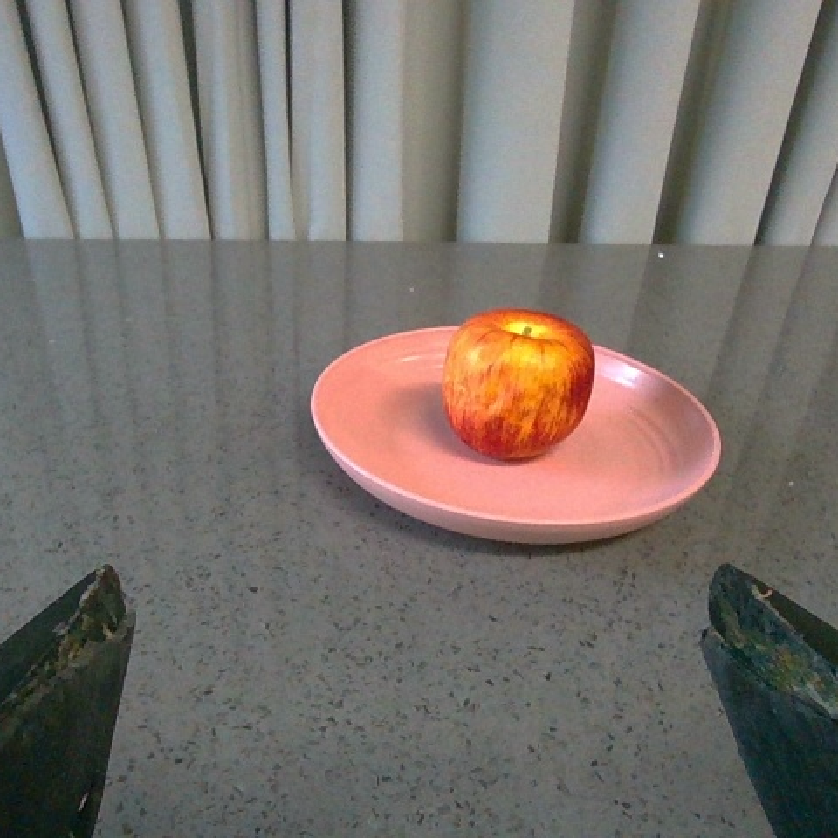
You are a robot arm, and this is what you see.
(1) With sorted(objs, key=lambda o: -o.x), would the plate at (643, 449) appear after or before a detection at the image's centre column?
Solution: before
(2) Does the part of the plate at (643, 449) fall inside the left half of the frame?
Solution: no
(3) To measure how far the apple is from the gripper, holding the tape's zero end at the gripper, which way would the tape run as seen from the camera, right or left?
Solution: right
